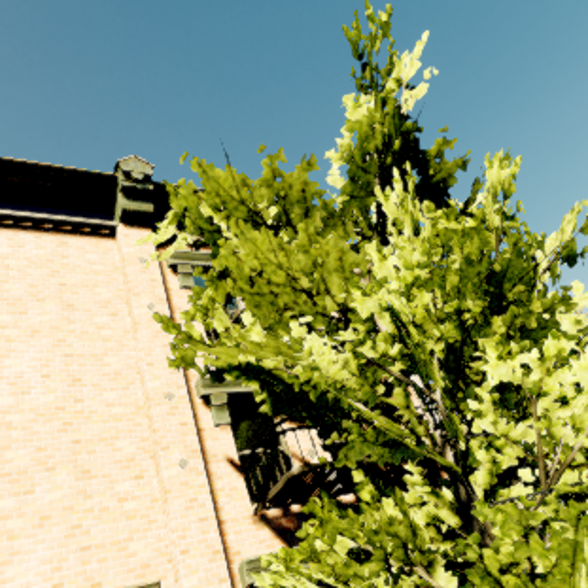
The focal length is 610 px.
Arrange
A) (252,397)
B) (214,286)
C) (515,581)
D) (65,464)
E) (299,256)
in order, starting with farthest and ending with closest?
(252,397)
(65,464)
(214,286)
(299,256)
(515,581)

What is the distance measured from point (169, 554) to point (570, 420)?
245 inches

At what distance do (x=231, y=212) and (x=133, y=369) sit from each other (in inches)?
163

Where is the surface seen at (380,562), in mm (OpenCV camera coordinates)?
(879, 2588, 6385)

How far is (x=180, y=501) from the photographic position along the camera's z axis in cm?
940

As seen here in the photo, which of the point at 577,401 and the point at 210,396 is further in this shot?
the point at 210,396

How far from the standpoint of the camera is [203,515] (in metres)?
9.42

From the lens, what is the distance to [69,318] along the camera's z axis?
1076 cm

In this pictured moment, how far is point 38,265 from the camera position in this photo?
11.2 m

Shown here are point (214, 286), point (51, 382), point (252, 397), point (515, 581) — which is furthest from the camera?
point (252, 397)

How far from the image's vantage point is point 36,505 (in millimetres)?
8746

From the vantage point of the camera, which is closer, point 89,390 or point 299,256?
point 299,256

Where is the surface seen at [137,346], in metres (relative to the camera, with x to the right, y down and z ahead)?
(-2.70, 0.83, 10.90)

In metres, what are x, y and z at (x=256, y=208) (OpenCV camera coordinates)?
(-0.48, -1.13, 7.74)

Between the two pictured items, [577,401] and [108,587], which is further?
[108,587]

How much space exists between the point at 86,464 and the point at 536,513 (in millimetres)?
6783

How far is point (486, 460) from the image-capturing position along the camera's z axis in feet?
24.1

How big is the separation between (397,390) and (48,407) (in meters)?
5.98

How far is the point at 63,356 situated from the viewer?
10.3m

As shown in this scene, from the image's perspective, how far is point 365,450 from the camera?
593 centimetres

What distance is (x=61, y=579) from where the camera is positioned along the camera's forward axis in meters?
8.36

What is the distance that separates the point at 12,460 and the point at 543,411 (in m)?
7.17

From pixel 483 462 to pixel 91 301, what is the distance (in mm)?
7248
